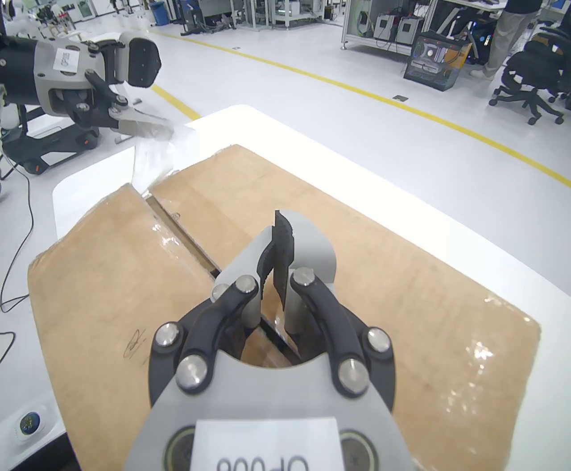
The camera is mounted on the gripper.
Distance between the point at <485, 398> and the point at <124, 75> please
Options: 1.4 ft | 0.6 ft | 0.3 ft
1.4 ft
Can you tell how far the point at <485, 398> is from the camera?
Options: 0.3 ft | 0.5 ft
0.3 ft
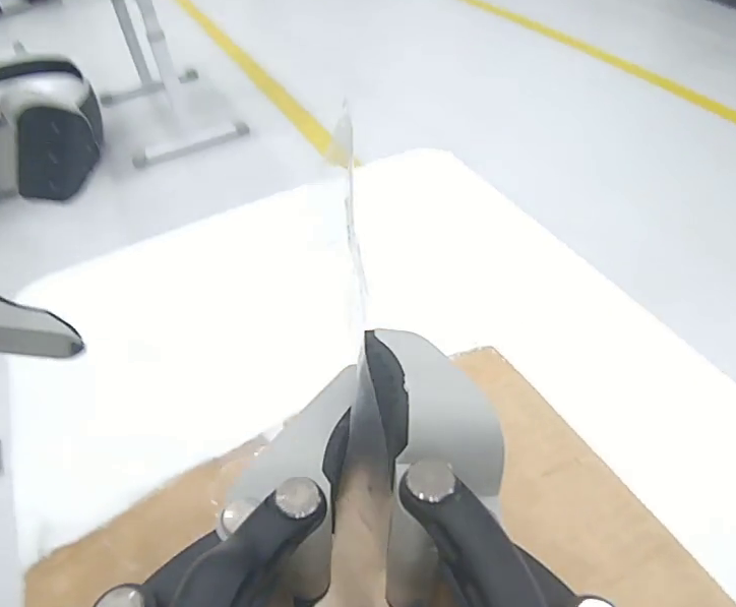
Distance between the point at <125, 111> and the point at <239, 519> please
Options: 8.8 ft | 4.6 ft
8.8 ft
Can you tell how far the point at <588, 289> is from the camera?
Options: 1.7 ft | 0.9 ft
1.7 ft
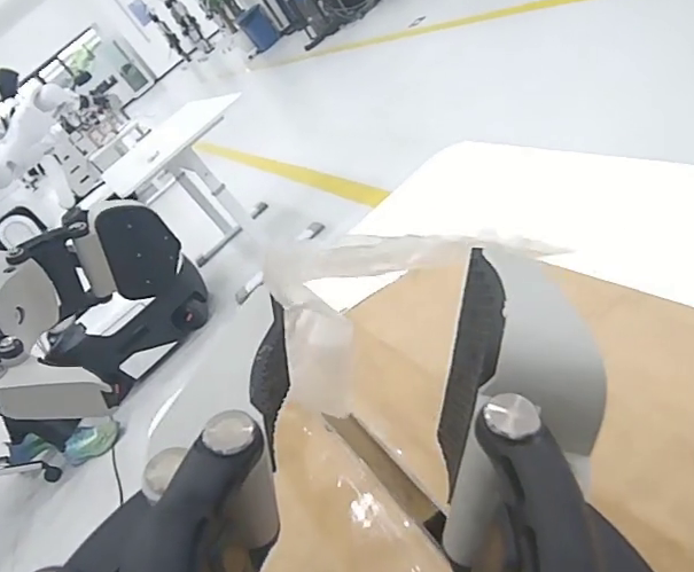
Distance between the point at <342, 67> and the point at <361, 510> please
Options: 24.7 ft | 14.4 ft | 73.0 ft | 42.5 ft
14.4 ft
Can you tell how far the point at <441, 303> is from the camera?
Options: 0.9 ft | 2.7 ft | 1.3 ft | 1.9 ft
0.9 ft
